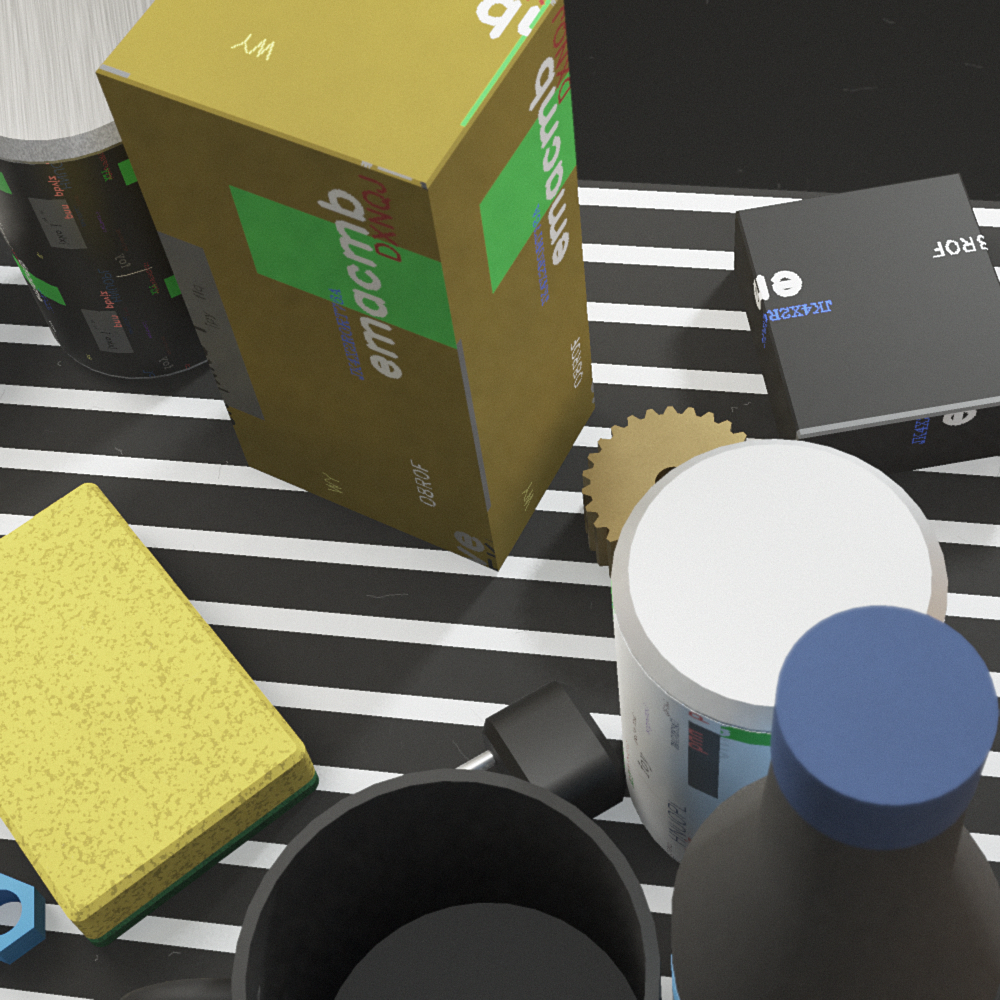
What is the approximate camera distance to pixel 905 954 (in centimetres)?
28.6

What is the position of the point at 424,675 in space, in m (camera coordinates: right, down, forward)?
(-0.022, 0.050, 0.510)

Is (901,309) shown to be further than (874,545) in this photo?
Yes

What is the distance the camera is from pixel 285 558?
0.53 metres

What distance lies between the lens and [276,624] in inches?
20.59

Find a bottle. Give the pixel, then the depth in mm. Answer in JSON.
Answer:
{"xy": [852, 830], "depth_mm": 247}

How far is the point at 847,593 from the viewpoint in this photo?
15.30 inches

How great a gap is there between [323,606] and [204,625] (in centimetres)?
4.1

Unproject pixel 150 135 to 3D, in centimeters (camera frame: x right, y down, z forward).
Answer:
(-8.2, -8.6, 41.9)

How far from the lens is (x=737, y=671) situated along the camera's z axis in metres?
0.38

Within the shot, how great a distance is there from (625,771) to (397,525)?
107mm

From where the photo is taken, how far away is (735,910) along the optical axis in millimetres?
299

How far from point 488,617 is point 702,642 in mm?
140

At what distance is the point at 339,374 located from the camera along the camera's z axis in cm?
47.1

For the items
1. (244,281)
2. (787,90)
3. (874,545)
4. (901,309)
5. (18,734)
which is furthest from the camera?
(787,90)

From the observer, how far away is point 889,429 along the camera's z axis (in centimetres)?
50.9

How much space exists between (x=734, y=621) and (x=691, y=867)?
0.08m

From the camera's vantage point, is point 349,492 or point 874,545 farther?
point 349,492
